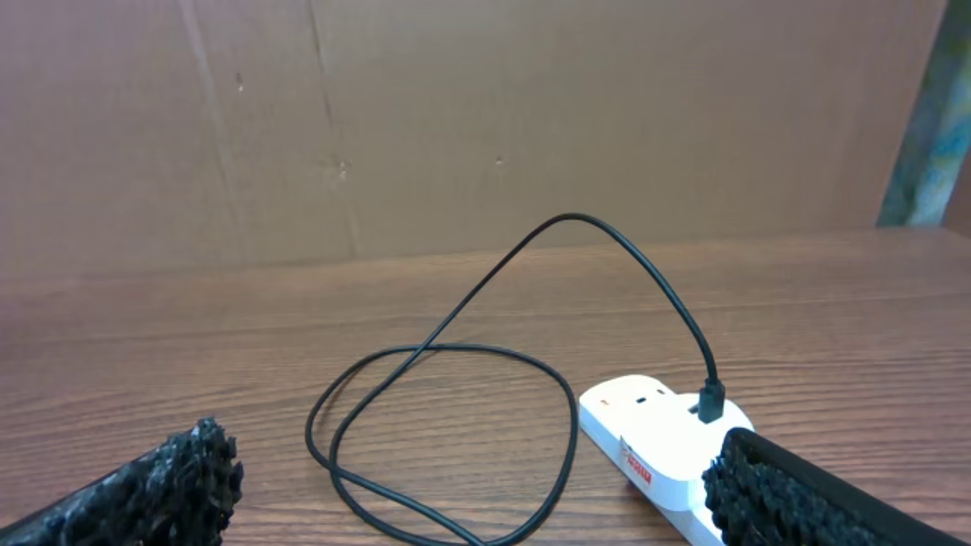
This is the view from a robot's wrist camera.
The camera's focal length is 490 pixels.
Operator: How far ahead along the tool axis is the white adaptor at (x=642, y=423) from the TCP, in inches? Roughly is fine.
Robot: About 5 inches.
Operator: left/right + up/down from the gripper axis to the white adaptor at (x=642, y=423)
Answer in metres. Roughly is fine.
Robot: Right by 0.09 metres, down by 0.12 metres.
